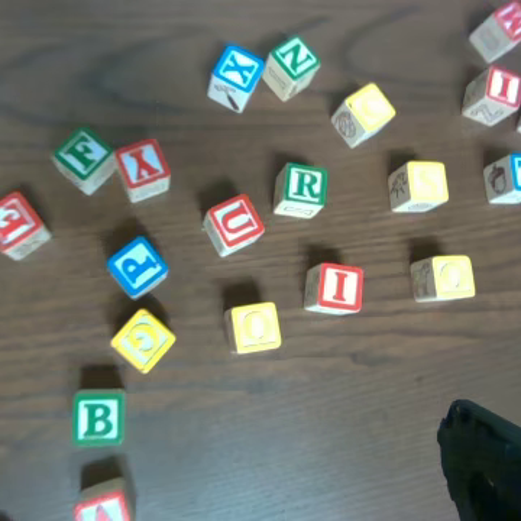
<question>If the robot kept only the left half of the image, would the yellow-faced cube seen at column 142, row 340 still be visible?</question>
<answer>Yes.</answer>
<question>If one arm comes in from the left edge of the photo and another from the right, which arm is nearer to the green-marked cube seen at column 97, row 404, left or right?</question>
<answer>Left.</answer>
